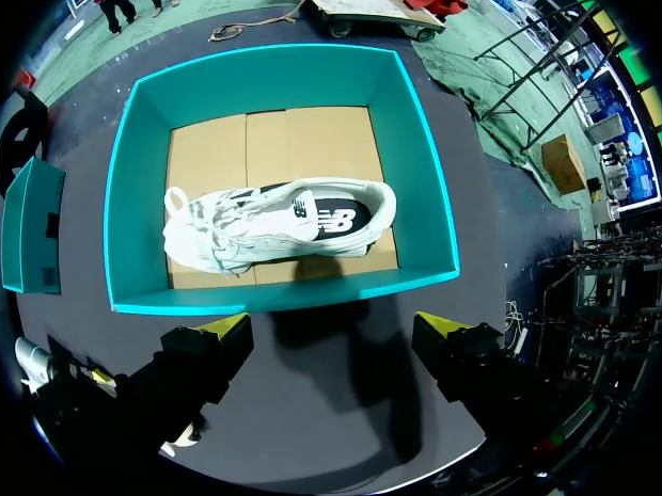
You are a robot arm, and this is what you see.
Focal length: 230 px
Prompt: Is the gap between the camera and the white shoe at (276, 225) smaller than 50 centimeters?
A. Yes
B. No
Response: A.

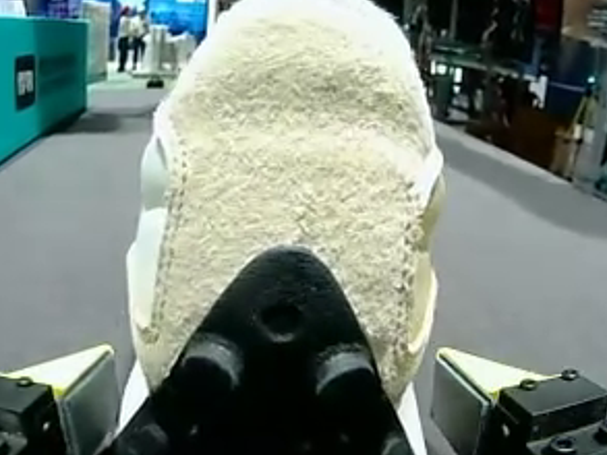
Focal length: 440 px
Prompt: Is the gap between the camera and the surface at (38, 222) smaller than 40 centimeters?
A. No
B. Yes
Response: B.

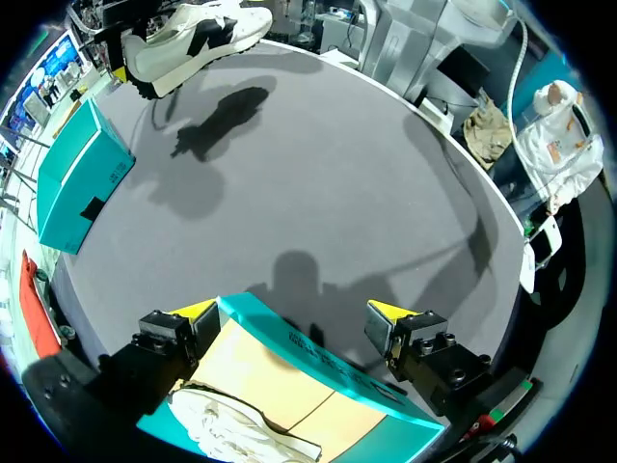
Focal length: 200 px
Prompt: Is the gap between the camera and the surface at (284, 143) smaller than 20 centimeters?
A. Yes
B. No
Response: B.

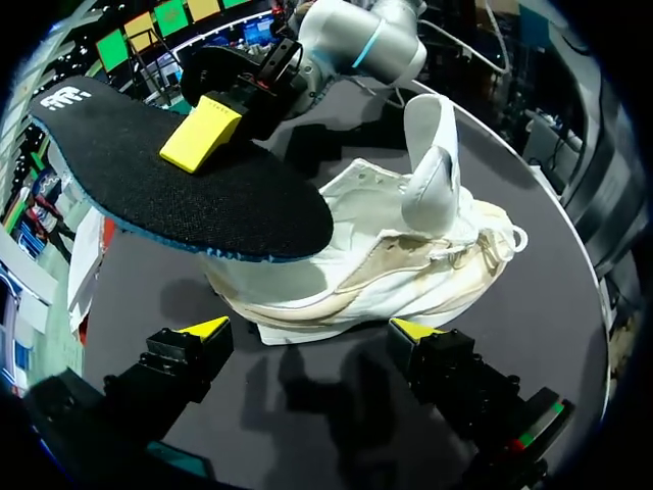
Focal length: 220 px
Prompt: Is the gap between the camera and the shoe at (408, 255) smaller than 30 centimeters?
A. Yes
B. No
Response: A.

